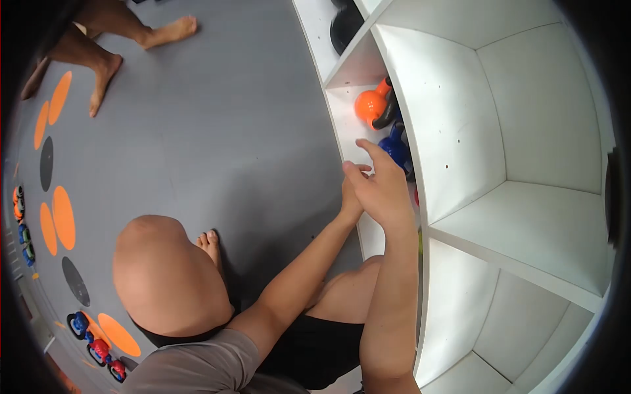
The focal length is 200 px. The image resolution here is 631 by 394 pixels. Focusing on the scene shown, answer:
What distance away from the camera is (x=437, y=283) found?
0.982 feet

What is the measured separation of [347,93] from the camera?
20.62 inches

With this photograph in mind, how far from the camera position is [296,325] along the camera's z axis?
1.228 feet

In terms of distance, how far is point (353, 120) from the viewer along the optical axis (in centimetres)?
54.3

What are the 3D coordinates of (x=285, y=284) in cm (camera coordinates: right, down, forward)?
(-4.6, 14.7, 32.0)

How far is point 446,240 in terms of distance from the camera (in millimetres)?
221

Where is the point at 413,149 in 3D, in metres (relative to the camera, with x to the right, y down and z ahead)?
(0.142, -0.069, 0.254)

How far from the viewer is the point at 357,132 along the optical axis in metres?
0.55

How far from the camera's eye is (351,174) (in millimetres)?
256

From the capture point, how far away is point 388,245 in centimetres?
21.4

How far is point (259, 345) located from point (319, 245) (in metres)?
0.20

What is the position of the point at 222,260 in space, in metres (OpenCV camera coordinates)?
(-0.260, 0.178, 0.523)

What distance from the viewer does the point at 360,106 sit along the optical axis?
19.44 inches
